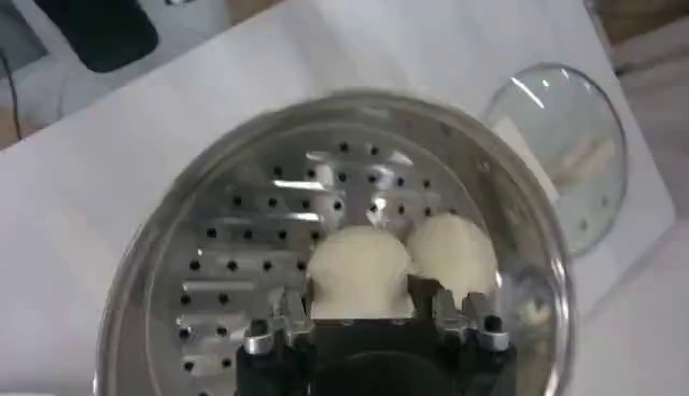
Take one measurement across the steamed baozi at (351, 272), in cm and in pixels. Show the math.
True size ≈ 6.3 cm
Opposite edges: (307, 272), (412, 272)
Apparent size = 412 - 307 = 105 px
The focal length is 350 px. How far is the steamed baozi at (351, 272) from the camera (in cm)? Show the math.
Distance = focal length × true size / apparent size = 350 × 6.3 / 105 = 21.0 cm
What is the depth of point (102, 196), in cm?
35.2
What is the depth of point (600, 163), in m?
0.46
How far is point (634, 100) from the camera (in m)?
1.01
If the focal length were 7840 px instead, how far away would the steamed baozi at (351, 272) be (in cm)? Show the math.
Distance = focal length × true size / apparent size = 7840 × 6.3 / 105 = 470.4 cm
